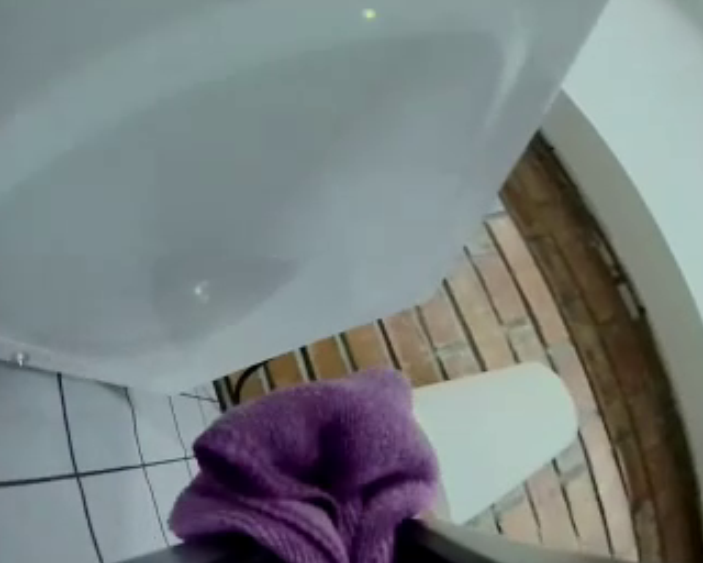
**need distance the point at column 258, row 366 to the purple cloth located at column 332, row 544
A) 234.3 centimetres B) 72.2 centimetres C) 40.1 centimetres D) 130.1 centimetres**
C) 40.1 centimetres

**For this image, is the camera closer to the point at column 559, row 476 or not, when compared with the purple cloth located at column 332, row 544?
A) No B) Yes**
A) No

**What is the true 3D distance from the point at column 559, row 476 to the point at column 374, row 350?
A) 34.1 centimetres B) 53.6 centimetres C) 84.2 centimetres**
A) 34.1 centimetres

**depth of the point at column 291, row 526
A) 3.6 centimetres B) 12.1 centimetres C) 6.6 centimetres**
C) 6.6 centimetres

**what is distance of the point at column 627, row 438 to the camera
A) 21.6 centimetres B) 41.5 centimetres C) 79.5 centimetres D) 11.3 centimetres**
B) 41.5 centimetres

